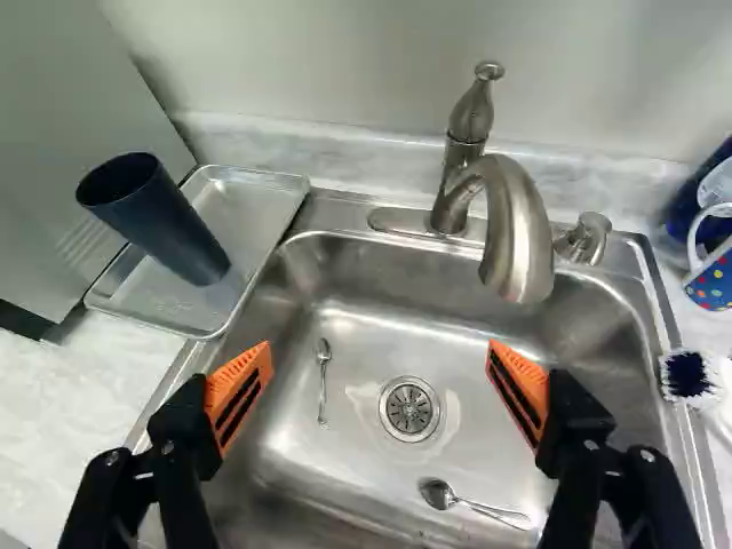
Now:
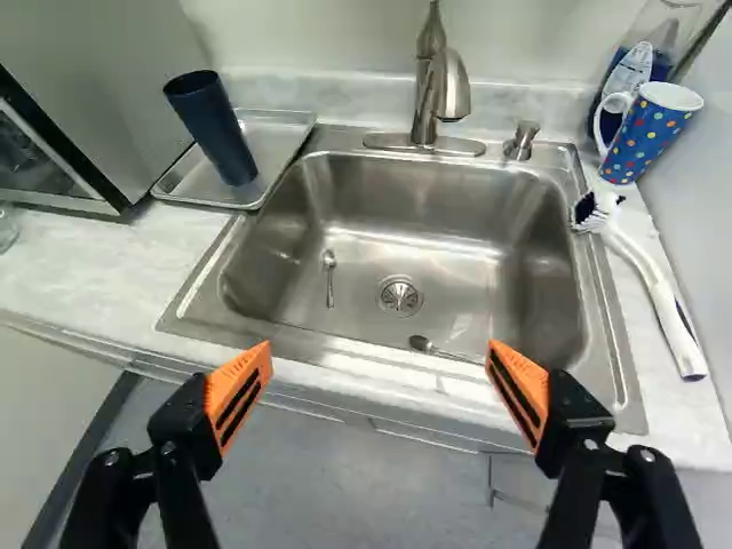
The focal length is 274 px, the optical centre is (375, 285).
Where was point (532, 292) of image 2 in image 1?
hidden
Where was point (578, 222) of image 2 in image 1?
[674, 392]
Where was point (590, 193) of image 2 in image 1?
[695, 354]
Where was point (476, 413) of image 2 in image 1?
out of view
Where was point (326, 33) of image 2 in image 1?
[323, 82]
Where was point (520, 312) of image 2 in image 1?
hidden
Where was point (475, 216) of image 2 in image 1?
[508, 313]
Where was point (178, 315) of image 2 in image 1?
hidden
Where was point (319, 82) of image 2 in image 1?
[314, 141]
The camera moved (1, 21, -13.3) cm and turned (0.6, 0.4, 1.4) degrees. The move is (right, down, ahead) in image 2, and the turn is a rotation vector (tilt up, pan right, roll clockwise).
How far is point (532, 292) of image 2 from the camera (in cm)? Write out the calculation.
Match in image 1: hidden, so can't triangulate
Depth by eye ≈ 50.9 cm
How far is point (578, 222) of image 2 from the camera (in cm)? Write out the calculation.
Match in image 1: (674, 392)
Lens distortion: too large to triangulate
Depth by eye ≈ 42.8 cm
